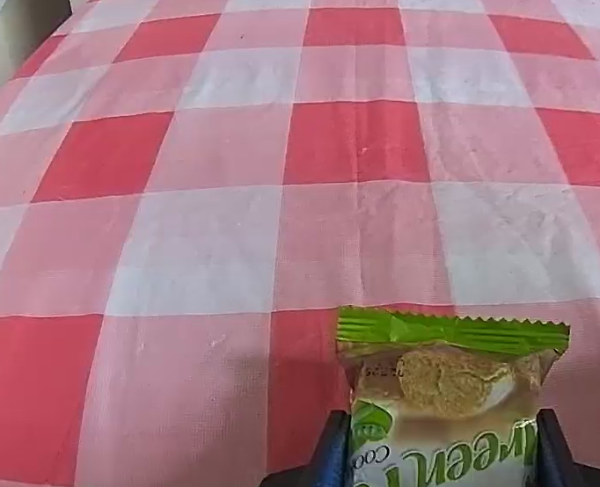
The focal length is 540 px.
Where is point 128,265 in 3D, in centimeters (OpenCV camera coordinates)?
(-6.0, 0.6, 18.2)

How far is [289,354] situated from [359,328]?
0.104ft

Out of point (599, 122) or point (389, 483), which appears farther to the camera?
point (599, 122)

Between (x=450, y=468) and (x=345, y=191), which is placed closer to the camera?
(x=450, y=468)

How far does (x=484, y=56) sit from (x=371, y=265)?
16.1 centimetres

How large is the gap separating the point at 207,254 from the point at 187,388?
49 mm

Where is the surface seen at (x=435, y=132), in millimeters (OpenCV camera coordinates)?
(55, -47, 219)

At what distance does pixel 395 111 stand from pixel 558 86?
0.091 m

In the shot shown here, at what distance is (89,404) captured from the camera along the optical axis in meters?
0.146

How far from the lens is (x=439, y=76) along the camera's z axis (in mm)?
252

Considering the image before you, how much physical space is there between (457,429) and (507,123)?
0.161 meters

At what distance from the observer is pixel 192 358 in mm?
154

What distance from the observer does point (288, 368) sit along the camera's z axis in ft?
0.488

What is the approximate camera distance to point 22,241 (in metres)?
0.196

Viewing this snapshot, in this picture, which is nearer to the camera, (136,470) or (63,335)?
(136,470)

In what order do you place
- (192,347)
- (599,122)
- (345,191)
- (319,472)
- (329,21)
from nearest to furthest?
1. (319,472)
2. (192,347)
3. (345,191)
4. (599,122)
5. (329,21)

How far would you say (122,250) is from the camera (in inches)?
7.33

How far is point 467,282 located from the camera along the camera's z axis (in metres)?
0.164

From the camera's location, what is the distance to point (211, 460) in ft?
0.434

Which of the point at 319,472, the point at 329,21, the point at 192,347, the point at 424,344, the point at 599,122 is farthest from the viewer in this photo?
the point at 329,21

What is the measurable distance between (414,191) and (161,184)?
0.321ft

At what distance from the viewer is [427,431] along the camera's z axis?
0.335 ft

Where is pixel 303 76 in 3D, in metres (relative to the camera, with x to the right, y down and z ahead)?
(-0.001, -0.081, 0.256)
